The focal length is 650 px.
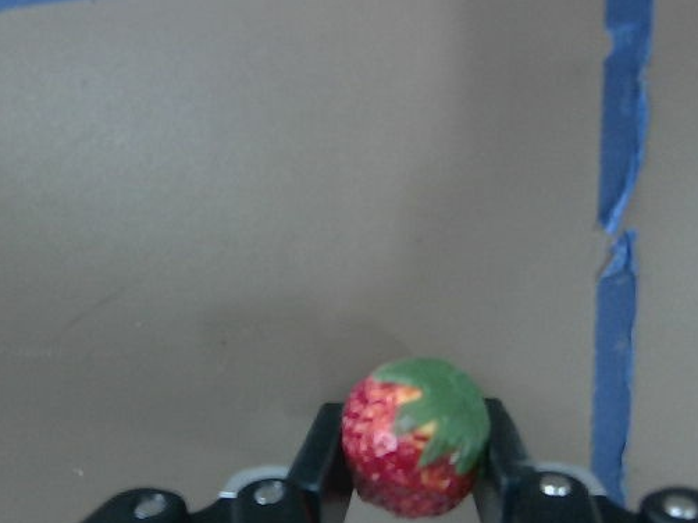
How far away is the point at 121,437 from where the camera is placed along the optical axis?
0.482ft

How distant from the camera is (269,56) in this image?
125 millimetres

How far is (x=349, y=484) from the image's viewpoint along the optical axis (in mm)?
134

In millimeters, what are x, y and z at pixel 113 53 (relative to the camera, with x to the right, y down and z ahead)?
(-44, -38, 122)

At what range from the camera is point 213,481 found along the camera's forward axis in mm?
153

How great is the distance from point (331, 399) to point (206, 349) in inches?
1.20

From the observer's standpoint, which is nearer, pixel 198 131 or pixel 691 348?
pixel 198 131

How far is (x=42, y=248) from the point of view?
132 mm

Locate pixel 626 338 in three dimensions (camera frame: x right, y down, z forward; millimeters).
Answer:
(65, 18, 150)

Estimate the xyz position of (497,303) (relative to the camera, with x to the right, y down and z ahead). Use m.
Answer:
(0.033, 0.010, 0.145)

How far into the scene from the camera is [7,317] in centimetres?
13.6

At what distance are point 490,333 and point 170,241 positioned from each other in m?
0.073

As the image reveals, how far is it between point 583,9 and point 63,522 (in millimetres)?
160

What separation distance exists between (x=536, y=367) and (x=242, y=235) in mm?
74

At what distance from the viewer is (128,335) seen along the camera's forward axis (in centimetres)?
14.0

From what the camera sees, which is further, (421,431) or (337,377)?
(337,377)

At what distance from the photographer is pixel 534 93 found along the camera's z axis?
0.131 metres

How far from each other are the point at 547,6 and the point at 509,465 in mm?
88

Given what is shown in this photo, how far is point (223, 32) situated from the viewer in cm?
12.3

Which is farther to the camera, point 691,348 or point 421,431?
point 691,348

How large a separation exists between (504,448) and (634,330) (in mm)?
47
